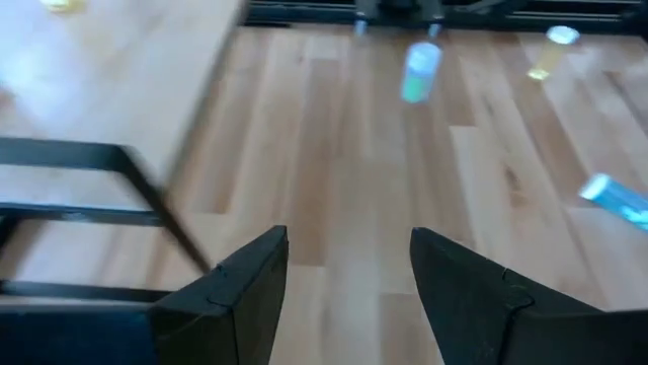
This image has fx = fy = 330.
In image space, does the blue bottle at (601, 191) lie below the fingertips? No.
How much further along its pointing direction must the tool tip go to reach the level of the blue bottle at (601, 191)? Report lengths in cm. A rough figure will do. Approximately 18 centimetres.
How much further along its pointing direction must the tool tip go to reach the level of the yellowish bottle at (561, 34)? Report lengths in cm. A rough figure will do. Approximately 31 centimetres.
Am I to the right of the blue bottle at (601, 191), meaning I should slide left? No.
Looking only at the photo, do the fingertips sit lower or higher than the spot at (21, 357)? The fingertips are higher in the photo.
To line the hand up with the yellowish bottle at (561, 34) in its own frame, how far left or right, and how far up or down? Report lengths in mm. Move 254 millimetres to the right and 90 millimetres up.
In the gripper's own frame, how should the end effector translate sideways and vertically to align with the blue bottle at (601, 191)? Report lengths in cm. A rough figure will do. The in-plane displacement from the gripper axis to the blue bottle at (601, 191) amounts to 24 centimetres to the right and 5 centimetres down.
